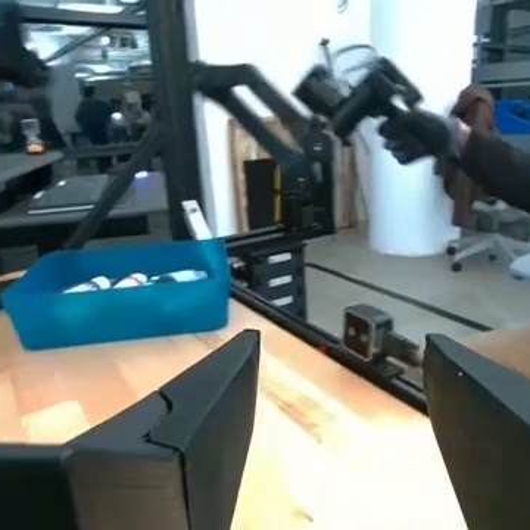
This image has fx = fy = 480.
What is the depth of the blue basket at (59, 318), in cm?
52.5
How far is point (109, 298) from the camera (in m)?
0.538
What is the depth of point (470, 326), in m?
2.460
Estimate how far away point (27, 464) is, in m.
0.035
